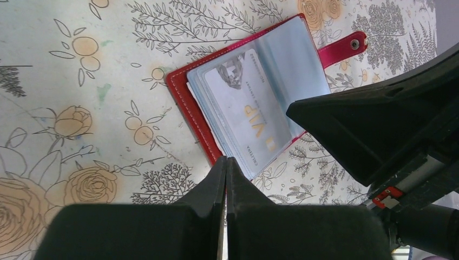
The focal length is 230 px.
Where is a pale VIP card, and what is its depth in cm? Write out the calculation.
Location: (247, 103)
Opposite edges: (226, 61), (271, 158)
Apparent size = √((271 − 226)² + (158 − 61)²) = 107 px
Actual size ≈ 8.6 cm
Depth = focal length × actual size / apparent size = 230 × 8.6 / 107 = 18.5 cm
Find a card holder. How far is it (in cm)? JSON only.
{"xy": [263, 73], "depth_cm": 19.0}
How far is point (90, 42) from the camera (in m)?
0.13
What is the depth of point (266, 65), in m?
0.19
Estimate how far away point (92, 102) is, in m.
0.14
